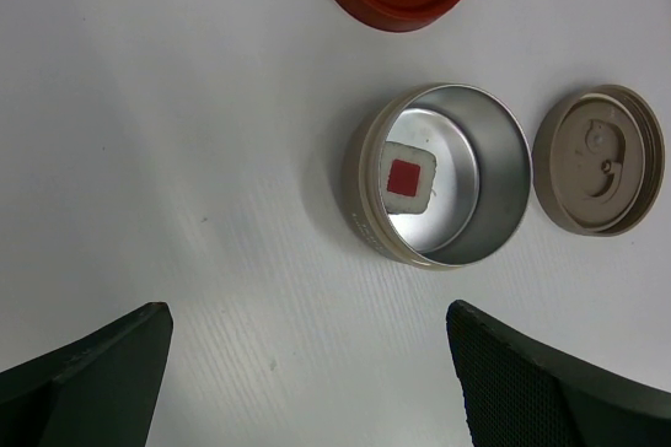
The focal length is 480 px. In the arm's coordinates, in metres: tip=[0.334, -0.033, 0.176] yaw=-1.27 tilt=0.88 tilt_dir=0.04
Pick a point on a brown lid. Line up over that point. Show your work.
Brown lid: at (599, 141)
Where the gripper would land: (233, 276)
Gap right in the image: about 0.289 m
Gap up in the image: about 0.098 m
Image right, in the arm's axes = (cos(yaw), sin(yaw)) = (cos(-1.27), sin(-1.27)) = (0.296, -0.955)
Image up, in the arm's axes = (-sin(yaw), cos(yaw)) = (0.955, 0.296)
Move = gap right * image right + gap up * image up = 0.289 * (0.296, -0.955) + 0.098 * (0.955, 0.296) = (0.179, -0.247) m
Goal = tip + move = (0.334, -0.033) + (0.179, -0.247) = (0.513, -0.280) m
Distance to move = sqrt(0.179^2 + (-0.247)^2) = 0.305 m
Lined up already (within 0.02 m)? 0.305 >= 0.02, so no
